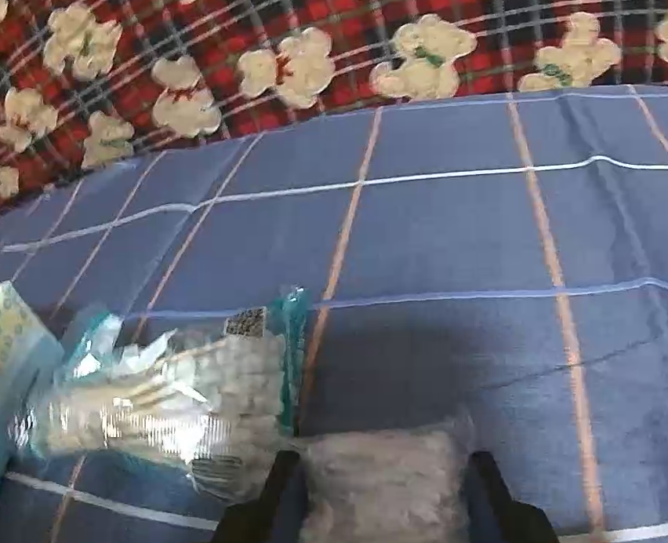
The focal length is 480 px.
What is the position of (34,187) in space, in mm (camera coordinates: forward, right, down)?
(422, -308, -95)

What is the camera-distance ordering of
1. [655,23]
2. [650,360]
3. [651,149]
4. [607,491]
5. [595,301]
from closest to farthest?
[607,491], [650,360], [595,301], [651,149], [655,23]

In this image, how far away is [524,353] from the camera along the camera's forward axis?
0.146 metres

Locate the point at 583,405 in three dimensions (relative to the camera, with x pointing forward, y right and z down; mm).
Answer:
(125, 74, 38)

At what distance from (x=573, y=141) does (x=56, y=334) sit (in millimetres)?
309

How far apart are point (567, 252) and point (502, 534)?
13.1cm

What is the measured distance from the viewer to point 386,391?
151 millimetres

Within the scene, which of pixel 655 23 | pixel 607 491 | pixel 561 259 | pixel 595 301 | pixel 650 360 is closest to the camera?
pixel 607 491

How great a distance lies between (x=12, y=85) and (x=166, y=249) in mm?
258

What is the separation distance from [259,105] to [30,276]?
21.4cm

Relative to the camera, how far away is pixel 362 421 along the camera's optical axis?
0.145 m

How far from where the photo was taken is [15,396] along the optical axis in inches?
7.12

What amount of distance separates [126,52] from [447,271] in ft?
0.983

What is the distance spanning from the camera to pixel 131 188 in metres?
0.344

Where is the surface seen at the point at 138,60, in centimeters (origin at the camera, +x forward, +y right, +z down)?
(32.6, -15.2, -16.6)

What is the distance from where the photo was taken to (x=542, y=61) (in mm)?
294

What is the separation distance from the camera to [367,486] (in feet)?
0.356

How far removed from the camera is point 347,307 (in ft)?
0.611

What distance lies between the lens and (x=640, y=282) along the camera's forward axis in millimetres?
153

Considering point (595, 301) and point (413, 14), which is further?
point (413, 14)

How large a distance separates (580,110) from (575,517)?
0.251 metres

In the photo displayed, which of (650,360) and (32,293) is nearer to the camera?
(650,360)

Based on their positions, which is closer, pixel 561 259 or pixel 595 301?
pixel 595 301
